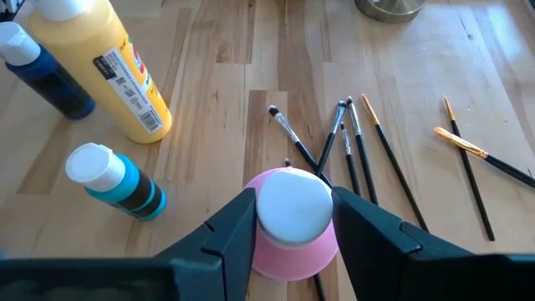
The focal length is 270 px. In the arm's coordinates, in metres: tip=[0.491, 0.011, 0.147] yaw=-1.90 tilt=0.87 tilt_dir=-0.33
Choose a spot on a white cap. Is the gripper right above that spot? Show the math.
White cap: at (287, 208)
Where the gripper would land: (299, 196)
Gap right in the image ≈ -0.005 m
Gap up in the image ≈ -0.009 m
Image right, in the arm's axes = (cos(yaw), sin(yaw)) = (cos(-1.90), sin(-1.90)) = (-0.323, -0.946)
Image up, in the arm's axes = (-sin(yaw), cos(yaw)) = (0.946, -0.323)
Move = gap right × image right + gap up × image up = -0.005 × (-0.323, -0.946) + (-0.009) × (0.946, -0.323) = (-0.007, 0.008) m
Goal = tip + move = (0.491, 0.011) + (-0.007, 0.008) = (0.484, 0.019) m
Distance to move = √((-0.007)² + 0.008²) = 0.011 m
Lined up (within 0.02 m)? 0.011 < 0.02, so yes
